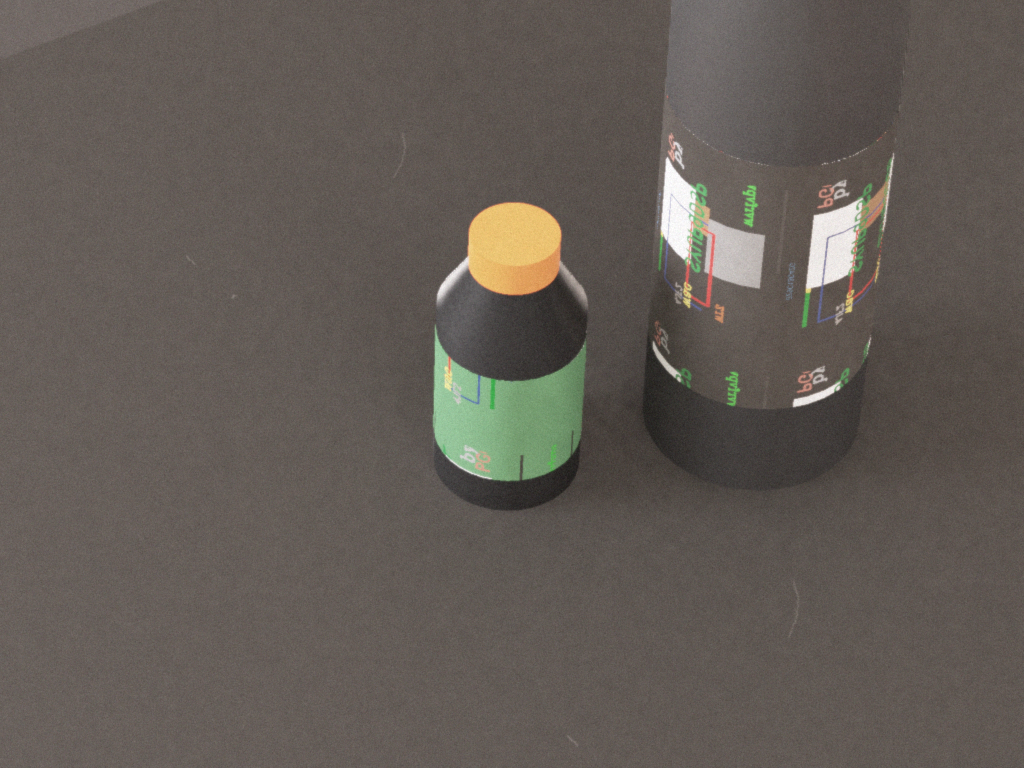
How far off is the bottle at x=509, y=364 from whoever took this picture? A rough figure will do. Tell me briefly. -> Measured from the camera, the bottle at x=509, y=364 is 1.3 m away.
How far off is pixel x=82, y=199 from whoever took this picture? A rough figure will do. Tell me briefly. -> Measured from the camera, pixel x=82, y=199 is 1.5 m away.
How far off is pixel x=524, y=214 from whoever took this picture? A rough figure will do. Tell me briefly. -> Measured from the camera, pixel x=524, y=214 is 1.3 m away.
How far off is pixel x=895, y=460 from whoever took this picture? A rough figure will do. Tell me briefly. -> Measured from the camera, pixel x=895, y=460 is 1.4 m away.
